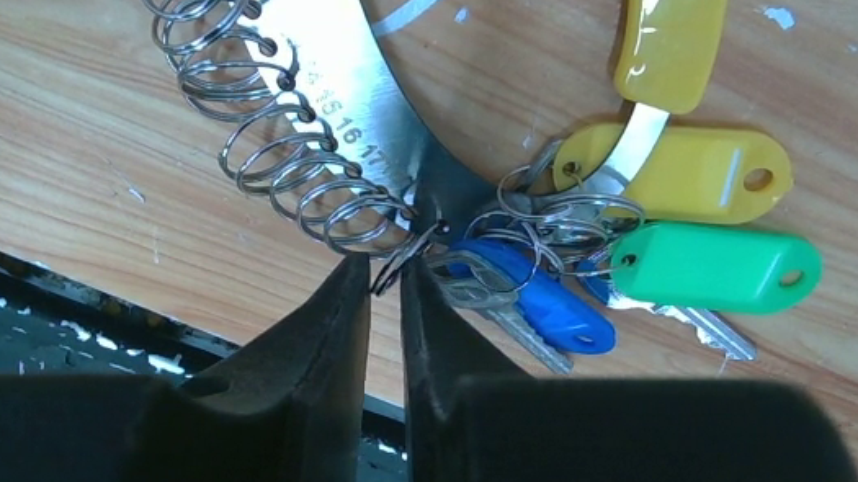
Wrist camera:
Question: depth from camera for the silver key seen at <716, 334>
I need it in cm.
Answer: 15.7 cm

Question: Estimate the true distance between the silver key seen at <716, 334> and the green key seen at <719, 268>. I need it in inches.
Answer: 0.9 in

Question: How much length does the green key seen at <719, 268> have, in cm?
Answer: 4.9 cm

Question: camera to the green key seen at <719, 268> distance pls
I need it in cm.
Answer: 14.4 cm

